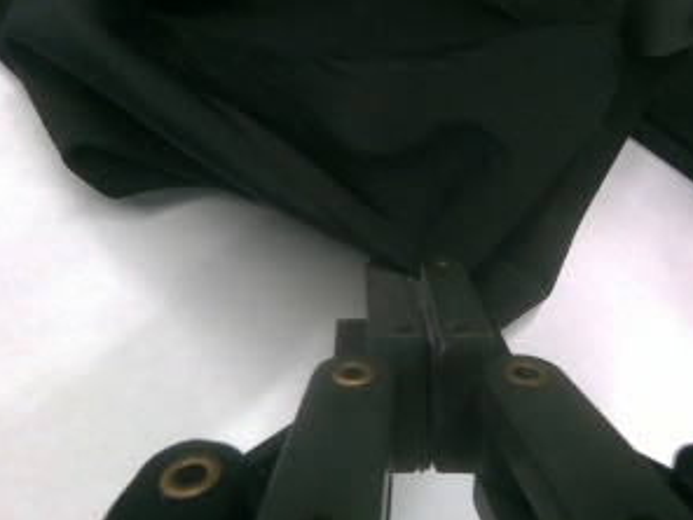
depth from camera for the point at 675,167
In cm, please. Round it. That's 22 cm.
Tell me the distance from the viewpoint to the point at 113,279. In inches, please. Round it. 5 in or so.
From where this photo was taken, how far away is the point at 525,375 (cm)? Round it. That's 7 cm.
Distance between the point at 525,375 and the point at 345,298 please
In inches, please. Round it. I get 3 in.
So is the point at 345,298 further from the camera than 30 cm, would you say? nope
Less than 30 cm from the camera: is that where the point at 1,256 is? yep
